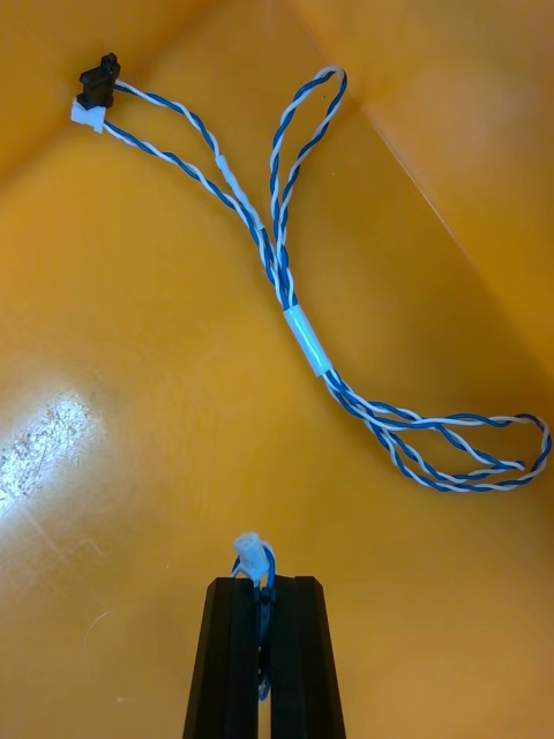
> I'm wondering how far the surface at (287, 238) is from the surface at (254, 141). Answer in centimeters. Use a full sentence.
distance from the surface at (254, 141) to the surface at (287, 238) is roughly 2.8 centimeters
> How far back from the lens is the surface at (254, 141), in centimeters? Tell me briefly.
The camera depth at the surface at (254, 141) is 12.5 centimeters.
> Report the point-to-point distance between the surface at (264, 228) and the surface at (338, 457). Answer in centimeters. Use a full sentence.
Taking depth into account, the surface at (264, 228) and the surface at (338, 457) are 6.8 centimeters apart.
